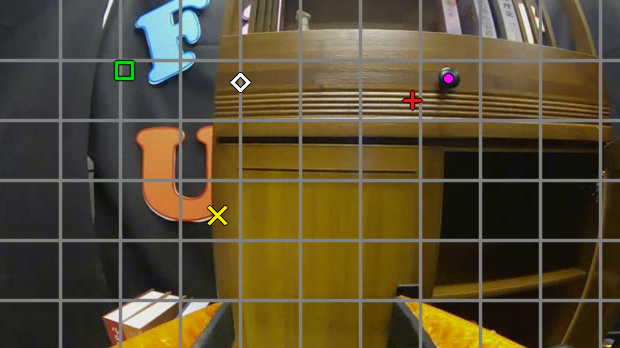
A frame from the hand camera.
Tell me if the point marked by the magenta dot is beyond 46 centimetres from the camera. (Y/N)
N
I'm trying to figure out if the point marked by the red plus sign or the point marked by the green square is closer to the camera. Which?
point marked by the red plus sign
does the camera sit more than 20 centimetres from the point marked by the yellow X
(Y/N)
Y
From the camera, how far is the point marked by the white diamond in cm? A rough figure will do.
35
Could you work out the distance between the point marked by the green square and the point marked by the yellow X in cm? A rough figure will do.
74
